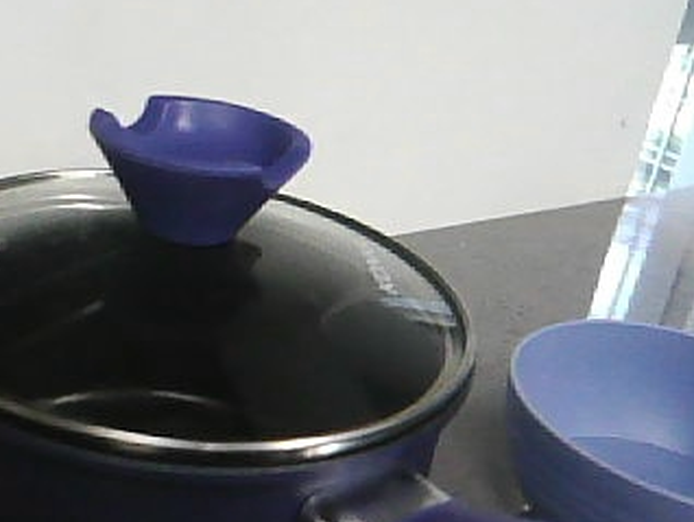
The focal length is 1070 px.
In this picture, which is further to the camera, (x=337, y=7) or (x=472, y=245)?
(x=472, y=245)

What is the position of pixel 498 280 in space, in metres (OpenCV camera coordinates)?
(0.096, 0.013, 0.700)

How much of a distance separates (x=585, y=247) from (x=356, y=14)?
0.803 ft

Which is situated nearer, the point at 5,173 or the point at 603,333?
the point at 603,333

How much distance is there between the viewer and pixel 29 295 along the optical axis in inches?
11.30

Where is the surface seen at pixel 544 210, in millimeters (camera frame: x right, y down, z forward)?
(150, -38, 850)

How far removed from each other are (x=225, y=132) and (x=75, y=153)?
0.937 feet

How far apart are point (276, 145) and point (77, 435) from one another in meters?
0.106

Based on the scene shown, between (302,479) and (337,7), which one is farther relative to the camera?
(337,7)

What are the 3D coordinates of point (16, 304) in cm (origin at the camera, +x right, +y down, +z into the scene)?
(-8.9, 1.2, 28.3)

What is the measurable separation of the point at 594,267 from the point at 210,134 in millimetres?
486

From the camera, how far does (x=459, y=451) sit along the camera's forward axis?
516 mm

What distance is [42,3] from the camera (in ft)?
1.725

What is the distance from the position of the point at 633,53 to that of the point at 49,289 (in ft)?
2.092

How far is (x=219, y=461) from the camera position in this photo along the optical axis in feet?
0.778

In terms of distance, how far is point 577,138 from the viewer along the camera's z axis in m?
0.837

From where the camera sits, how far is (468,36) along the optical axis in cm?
71.7

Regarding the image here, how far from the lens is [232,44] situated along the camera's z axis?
605mm

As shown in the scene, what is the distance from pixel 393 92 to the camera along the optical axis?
2.288 ft

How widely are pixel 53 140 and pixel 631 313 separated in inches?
14.52

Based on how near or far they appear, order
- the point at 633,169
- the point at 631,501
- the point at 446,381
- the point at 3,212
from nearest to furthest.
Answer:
the point at 446,381 < the point at 3,212 < the point at 631,501 < the point at 633,169

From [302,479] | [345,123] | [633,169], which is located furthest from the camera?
[633,169]

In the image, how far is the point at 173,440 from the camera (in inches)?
9.36
